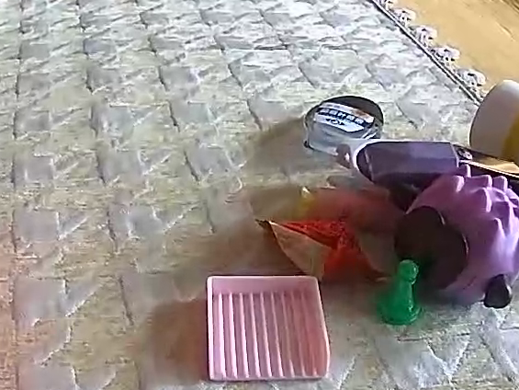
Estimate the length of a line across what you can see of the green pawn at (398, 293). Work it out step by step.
True size ≈ 2.5 cm
Opposite edges: (398, 263), (398, 326)
Size in the image = 326 − 263 = 63 px
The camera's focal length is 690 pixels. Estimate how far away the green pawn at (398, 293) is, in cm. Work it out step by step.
Depth = focal length × true size / size in the image = 690 × 2.5 / 63 = 27.4 cm
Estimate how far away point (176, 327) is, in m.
0.26
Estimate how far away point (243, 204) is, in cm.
31.4
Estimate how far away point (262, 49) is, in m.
0.44
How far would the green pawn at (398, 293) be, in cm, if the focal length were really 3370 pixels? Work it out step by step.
Depth = focal length × true size / size in the image = 3370 × 2.5 / 63 = 133.7 cm
